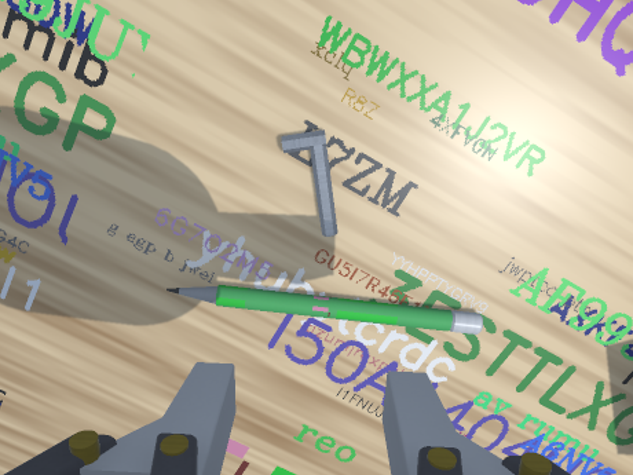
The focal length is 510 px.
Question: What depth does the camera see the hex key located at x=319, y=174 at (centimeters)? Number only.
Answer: 16.0

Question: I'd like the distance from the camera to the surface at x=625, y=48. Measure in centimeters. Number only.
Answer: 15.3

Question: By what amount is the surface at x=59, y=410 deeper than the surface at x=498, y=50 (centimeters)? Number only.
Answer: 4.0

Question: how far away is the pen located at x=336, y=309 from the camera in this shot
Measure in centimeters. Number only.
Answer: 17.1

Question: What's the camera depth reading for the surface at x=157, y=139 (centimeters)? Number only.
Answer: 16.1

